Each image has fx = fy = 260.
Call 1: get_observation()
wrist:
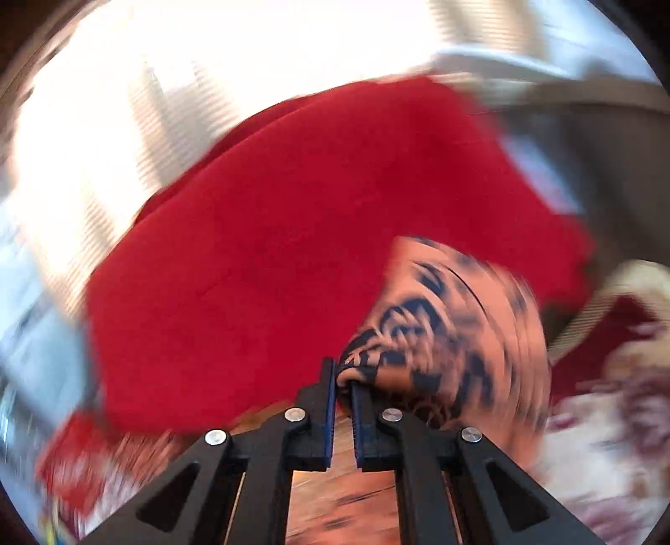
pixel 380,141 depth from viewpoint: 352 millimeters
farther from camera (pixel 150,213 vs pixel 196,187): pixel 150,213
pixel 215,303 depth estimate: 432 millimeters
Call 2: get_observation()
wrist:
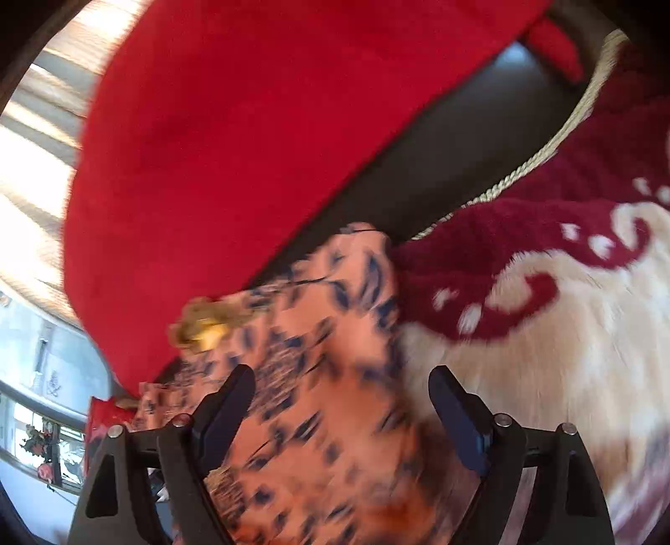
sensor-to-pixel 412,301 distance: 180 millimeters
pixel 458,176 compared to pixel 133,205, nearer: pixel 458,176
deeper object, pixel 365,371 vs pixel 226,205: pixel 226,205
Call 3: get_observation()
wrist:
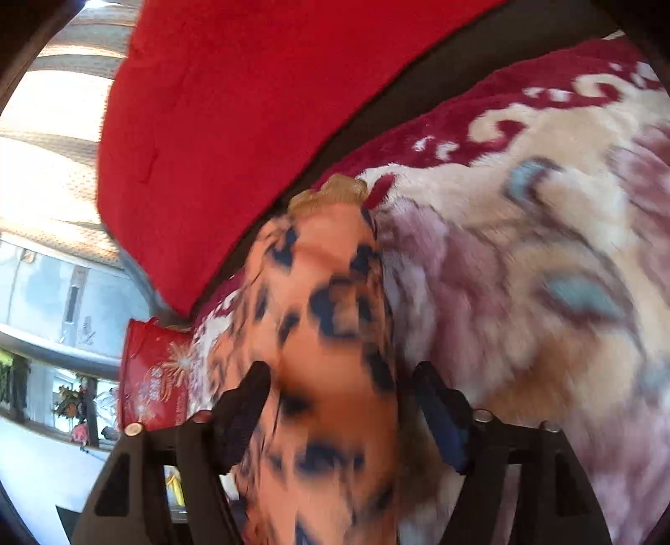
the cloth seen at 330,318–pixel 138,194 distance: 558 millimeters
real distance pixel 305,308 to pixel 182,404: 627 millimeters
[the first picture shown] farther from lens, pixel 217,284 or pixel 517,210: pixel 217,284
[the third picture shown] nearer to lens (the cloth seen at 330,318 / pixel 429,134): the cloth seen at 330,318
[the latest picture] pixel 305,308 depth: 112 millimeters
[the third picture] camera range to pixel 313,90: 205 millimeters
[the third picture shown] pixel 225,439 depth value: 65 millimeters
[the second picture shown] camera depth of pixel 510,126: 143 millimeters
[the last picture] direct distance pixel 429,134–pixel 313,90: 135 millimeters
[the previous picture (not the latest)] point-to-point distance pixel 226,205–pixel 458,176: 226 millimeters
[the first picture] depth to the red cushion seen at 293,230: 395 millimeters
